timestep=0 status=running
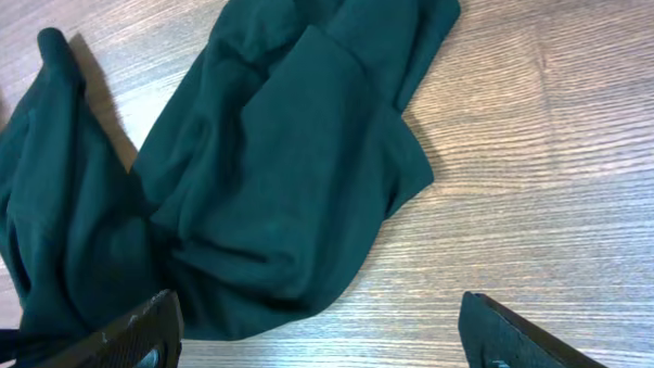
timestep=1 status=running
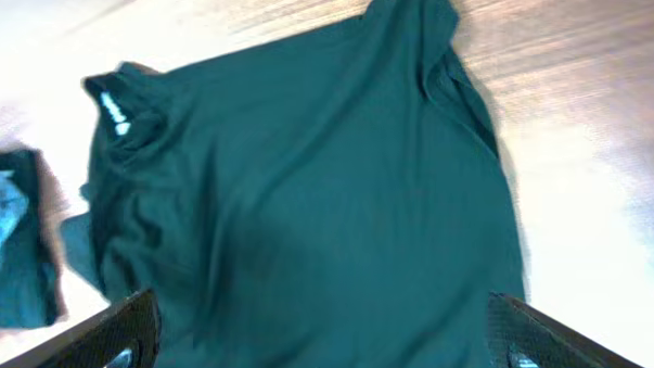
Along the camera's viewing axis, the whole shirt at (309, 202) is 40 cm out.
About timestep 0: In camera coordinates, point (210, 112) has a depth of 27 cm.
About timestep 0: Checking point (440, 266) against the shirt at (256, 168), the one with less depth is point (440, 266).
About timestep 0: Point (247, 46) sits 28 cm from the camera.
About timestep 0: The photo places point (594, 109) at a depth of 21 cm.
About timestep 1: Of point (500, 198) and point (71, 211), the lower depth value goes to point (500, 198).
